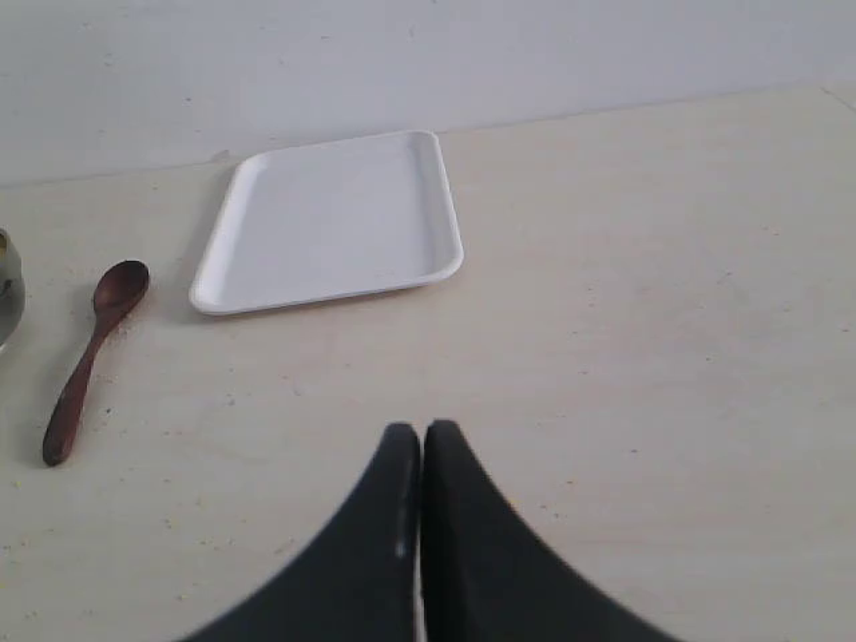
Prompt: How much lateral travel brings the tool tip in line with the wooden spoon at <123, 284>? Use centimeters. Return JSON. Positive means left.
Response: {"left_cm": 21.8}

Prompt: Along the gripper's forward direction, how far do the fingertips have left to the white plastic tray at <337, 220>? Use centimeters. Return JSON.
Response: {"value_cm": 42.9}

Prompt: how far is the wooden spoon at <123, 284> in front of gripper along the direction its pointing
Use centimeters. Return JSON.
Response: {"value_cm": 36.3}

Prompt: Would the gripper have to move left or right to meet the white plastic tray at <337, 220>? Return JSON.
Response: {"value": "left"}

